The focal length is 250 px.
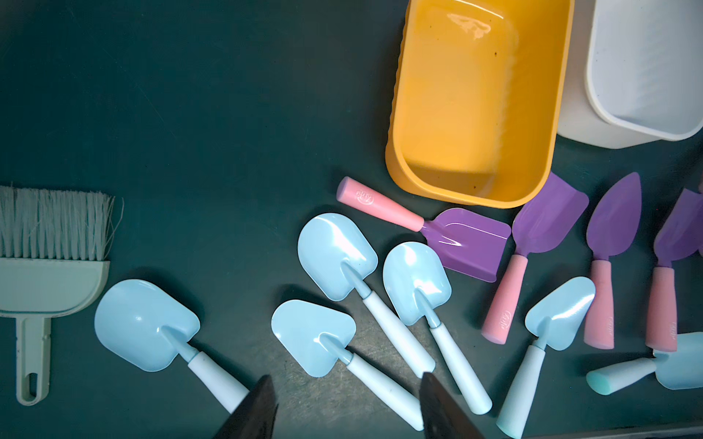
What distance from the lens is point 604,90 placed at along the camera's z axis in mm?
321

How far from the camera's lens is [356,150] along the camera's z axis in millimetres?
278

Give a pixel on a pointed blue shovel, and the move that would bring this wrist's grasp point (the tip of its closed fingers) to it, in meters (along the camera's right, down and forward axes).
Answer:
(312, 334), offset (-0.038, 0.053, 0.167)

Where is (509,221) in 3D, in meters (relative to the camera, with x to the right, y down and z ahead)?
(0.201, -0.011, 0.307)

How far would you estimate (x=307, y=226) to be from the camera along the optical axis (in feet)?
0.858

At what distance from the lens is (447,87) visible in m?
0.290

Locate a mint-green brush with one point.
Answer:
(49,281)

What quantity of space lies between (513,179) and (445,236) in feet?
0.301

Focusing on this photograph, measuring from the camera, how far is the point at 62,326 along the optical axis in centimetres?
24.0

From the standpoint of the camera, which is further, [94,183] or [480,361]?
[480,361]

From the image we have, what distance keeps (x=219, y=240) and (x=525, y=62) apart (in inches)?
15.24

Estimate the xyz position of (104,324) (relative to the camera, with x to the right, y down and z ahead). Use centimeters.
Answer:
(-22.9, 8.2, 23.0)

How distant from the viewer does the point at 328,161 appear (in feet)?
0.898

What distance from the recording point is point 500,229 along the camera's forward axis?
0.923 ft

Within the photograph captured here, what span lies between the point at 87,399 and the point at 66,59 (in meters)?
0.315

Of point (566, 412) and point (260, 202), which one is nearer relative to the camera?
point (260, 202)

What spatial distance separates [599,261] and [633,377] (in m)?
0.141

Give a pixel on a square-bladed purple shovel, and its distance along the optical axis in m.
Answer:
(466, 243), 0.286 m

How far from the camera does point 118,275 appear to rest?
247 millimetres
